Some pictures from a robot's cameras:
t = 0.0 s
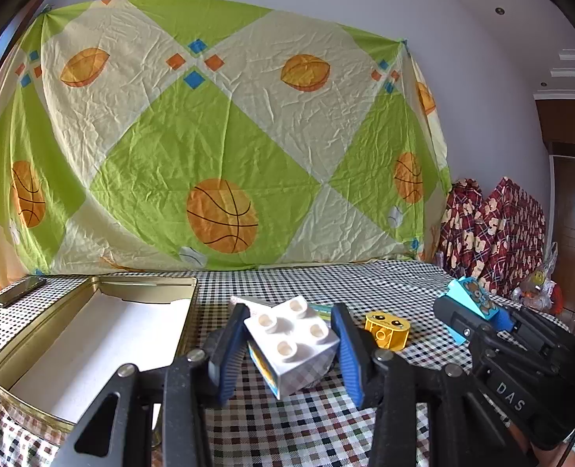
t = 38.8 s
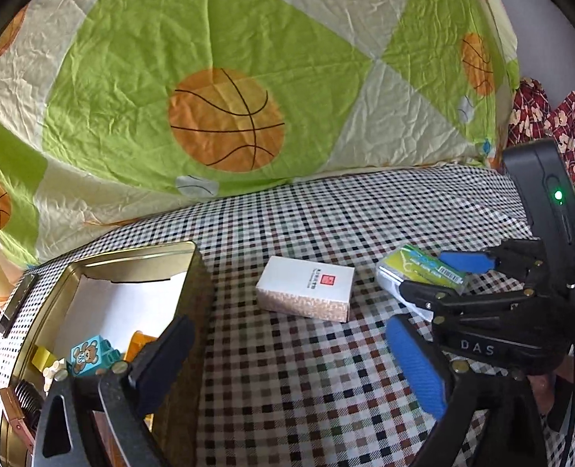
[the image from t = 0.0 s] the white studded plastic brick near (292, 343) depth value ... 8.6 cm
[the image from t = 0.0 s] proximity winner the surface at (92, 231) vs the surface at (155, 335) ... the surface at (155, 335)
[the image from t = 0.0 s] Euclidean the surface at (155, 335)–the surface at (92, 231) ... 33.5 cm
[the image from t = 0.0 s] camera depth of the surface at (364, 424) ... 14.3 cm
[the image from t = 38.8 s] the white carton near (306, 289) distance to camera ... 18.0 cm
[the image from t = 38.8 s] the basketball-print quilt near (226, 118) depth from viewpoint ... 28.6 cm
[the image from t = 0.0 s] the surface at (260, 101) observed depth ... 47.9 cm
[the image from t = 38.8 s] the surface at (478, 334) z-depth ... 8.1 cm
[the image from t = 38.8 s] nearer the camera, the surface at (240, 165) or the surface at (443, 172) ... the surface at (240, 165)
